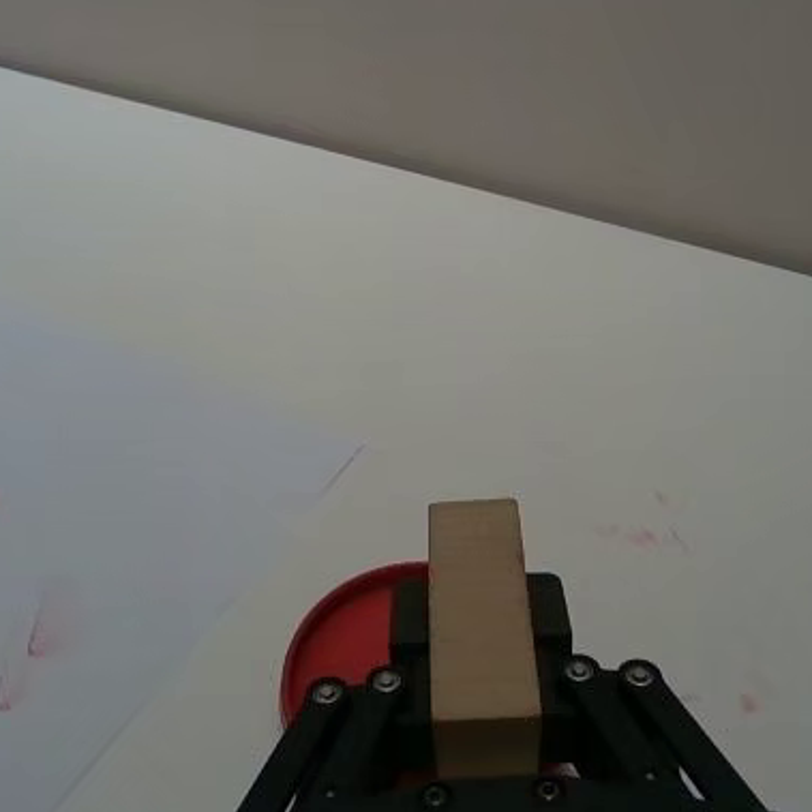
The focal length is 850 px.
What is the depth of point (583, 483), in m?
0.25
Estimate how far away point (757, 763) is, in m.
0.18
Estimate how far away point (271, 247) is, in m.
0.34
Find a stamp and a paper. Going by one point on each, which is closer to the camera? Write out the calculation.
Stamp: pixel (478, 626), depth ≈ 14.6 cm
Paper: pixel (9, 517), depth ≈ 21.4 cm
Depths: 14.6 < 21.4
Closer: stamp
